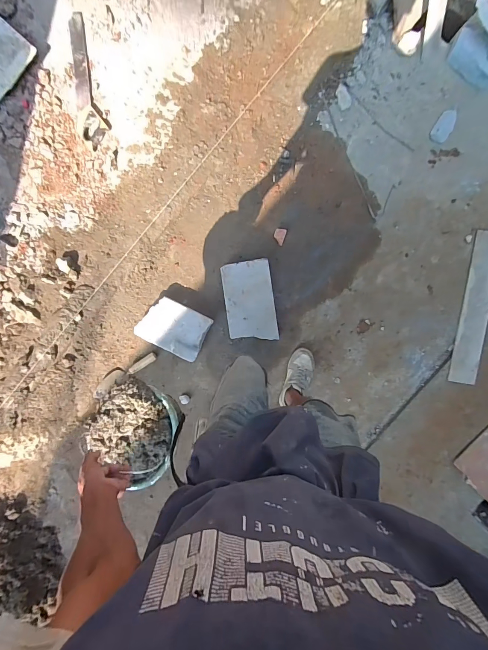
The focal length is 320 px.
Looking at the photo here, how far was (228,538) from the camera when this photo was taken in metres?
0.267

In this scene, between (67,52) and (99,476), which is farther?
(67,52)

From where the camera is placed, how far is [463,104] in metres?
1.336

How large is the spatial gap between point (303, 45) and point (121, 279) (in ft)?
4.109

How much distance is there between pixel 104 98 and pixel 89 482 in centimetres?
149.3

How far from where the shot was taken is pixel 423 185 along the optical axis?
135.4 centimetres

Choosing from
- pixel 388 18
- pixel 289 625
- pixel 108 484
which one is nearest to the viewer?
pixel 289 625

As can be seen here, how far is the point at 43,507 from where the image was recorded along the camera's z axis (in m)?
1.482

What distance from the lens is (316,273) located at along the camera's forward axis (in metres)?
1.403

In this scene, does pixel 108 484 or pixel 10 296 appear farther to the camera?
pixel 10 296

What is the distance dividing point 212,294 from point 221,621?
1285 millimetres

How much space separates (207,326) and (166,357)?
0.249m

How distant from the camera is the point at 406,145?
4.452 feet

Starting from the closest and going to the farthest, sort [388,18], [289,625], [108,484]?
[289,625]
[108,484]
[388,18]

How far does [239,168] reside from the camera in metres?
1.408

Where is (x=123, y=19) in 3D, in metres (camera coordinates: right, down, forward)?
(-0.494, -1.251, 1.315)

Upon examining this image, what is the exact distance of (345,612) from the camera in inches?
8.13

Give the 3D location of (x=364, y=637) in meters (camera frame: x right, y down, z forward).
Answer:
(0.070, 0.182, 0.187)

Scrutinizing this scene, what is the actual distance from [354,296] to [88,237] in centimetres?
118.2

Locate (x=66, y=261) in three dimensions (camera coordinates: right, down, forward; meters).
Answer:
(-0.753, -0.269, 1.363)

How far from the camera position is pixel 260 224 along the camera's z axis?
1.396m

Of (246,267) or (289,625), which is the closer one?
(289,625)

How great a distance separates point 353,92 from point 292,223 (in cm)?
60.8
